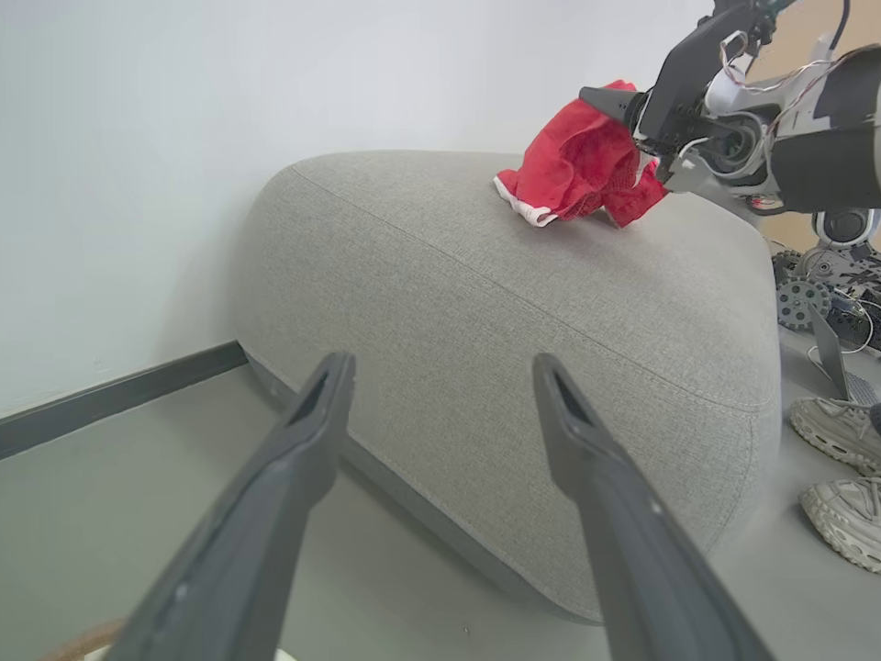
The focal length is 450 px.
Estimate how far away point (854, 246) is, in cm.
125.9
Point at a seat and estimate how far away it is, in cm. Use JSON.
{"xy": [492, 303], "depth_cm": 36.0}
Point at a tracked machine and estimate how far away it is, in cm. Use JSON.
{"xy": [859, 294], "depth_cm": 126.9}
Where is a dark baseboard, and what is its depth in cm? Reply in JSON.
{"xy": [34, 426], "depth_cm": 45.8}
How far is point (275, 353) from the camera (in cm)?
48.3
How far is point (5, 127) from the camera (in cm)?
31.9
